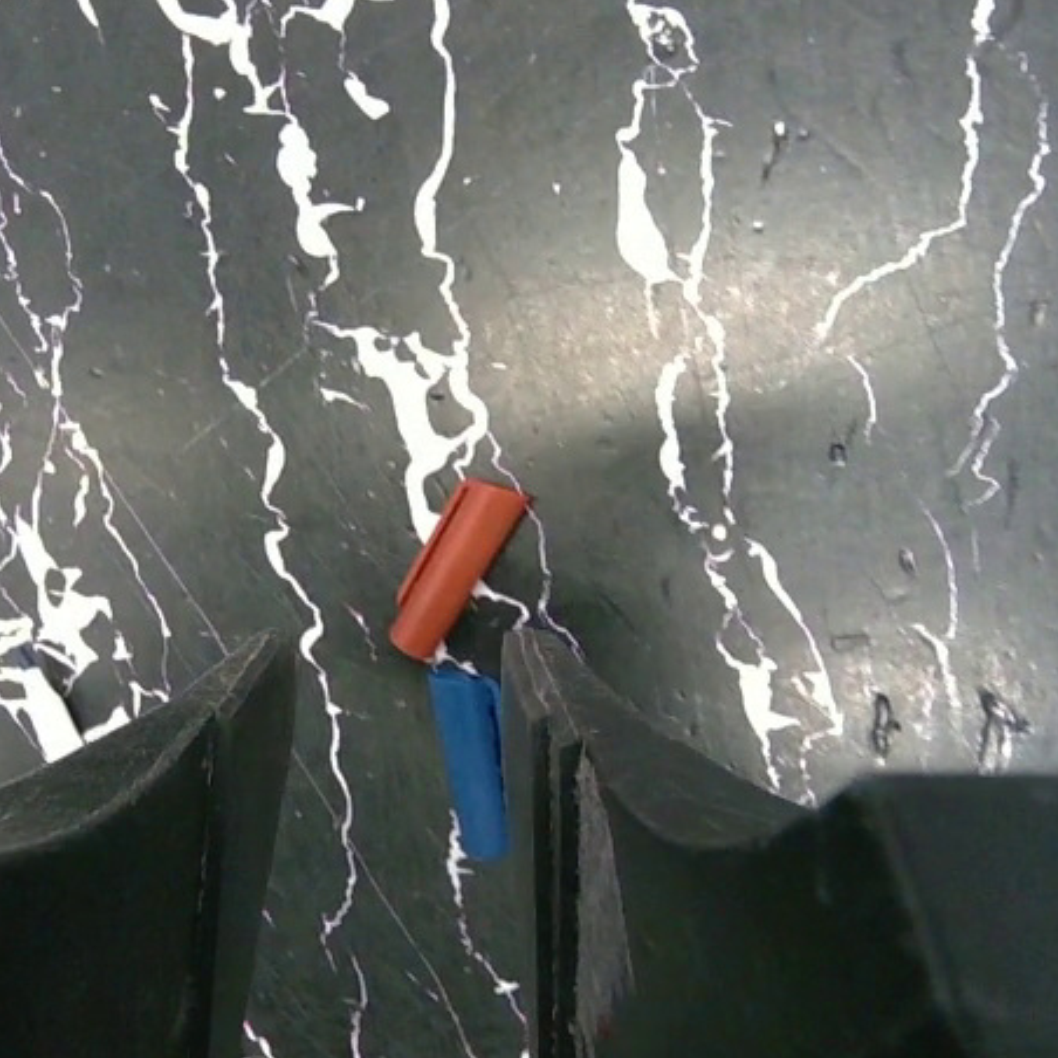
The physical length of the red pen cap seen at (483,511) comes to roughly 41 millimetres.
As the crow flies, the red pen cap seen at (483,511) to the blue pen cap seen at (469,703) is 41 millimetres.
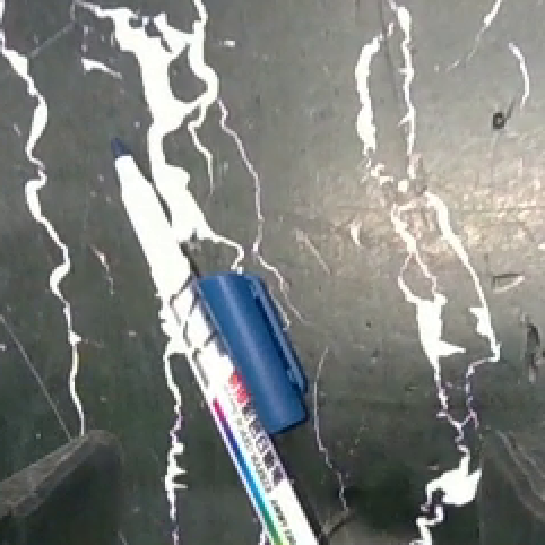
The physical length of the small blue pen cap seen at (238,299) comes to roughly 40 millimetres.
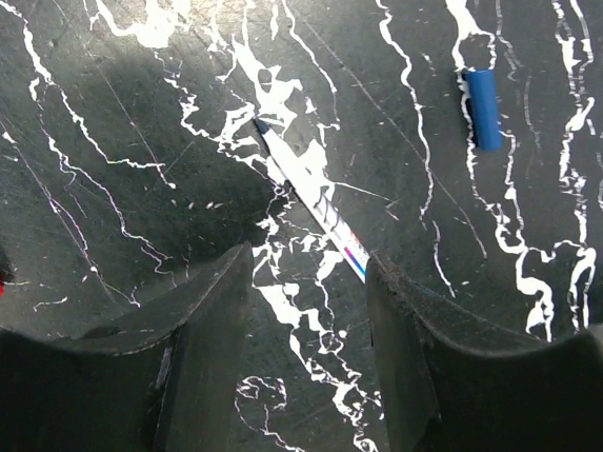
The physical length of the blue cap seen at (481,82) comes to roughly 41 millimetres.
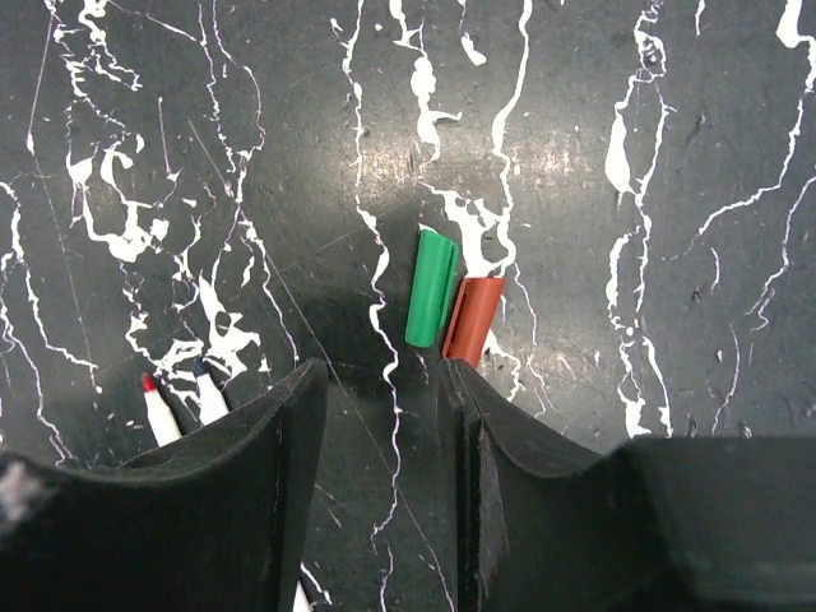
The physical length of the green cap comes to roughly 41 millimetres.
